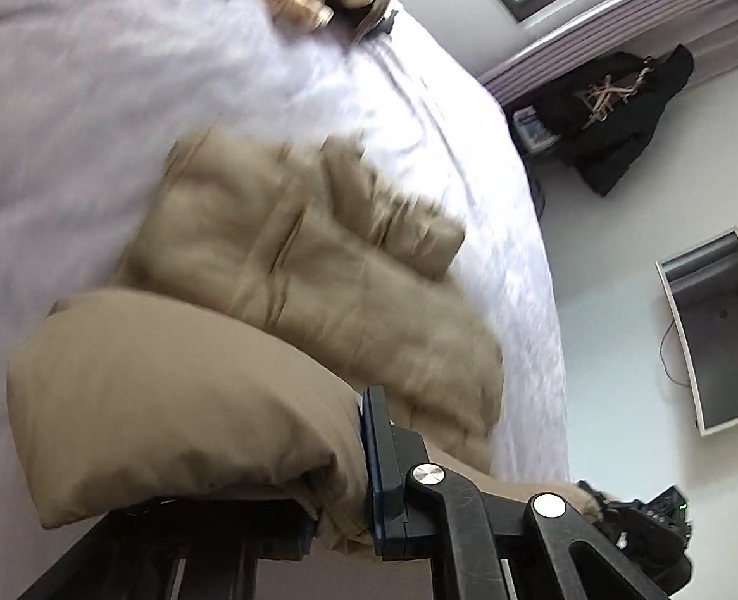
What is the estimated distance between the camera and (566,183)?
1946 mm

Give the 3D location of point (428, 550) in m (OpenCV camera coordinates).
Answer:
(0.013, 0.051, 0.067)

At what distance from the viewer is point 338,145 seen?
0.47 metres

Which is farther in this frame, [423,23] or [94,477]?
[423,23]

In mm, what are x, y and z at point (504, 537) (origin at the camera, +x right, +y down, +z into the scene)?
(28, 47, 64)

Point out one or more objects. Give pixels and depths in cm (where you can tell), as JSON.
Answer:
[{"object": "wall screen", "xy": [727, 328]}, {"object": "large tan quilted jacket", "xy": [316, 277], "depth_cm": 39.1}, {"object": "black garment", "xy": [619, 112], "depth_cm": 149.9}]

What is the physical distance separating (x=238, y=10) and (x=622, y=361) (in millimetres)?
1766

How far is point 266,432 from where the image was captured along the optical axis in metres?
0.07

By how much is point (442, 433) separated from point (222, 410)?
427 millimetres

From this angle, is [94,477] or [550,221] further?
[550,221]

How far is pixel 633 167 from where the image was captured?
5.355 ft

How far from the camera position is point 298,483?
7.3cm

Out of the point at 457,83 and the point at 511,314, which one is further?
the point at 457,83

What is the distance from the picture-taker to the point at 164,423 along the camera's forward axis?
0.06 meters

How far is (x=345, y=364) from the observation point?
384 mm

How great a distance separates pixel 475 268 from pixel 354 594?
2.019 feet

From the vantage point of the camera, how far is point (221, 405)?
0.07 m

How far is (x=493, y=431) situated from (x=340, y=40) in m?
0.84
